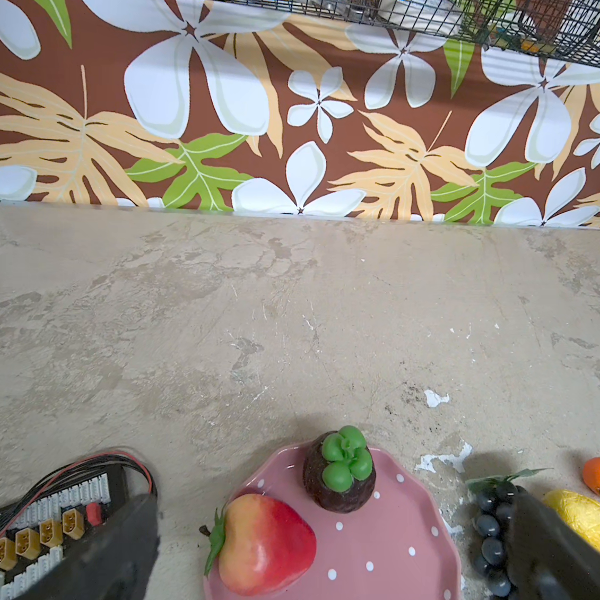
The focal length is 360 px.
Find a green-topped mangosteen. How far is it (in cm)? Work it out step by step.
Location: (341, 476)
Endpoints: (304, 484), (372, 460)
Size in pixels = sqrt((372 - 304)**2 + (484 - 460)**2) = 72 px
Actual size ~ 5.8 cm
Distance from the camera = focal length * actual size / size in pixels = 360 * 5.8 / 72 = 29.0 cm
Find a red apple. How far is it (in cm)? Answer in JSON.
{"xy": [267, 547], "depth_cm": 24.3}
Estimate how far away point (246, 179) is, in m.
0.576
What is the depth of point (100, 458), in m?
0.302
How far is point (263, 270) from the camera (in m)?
0.499
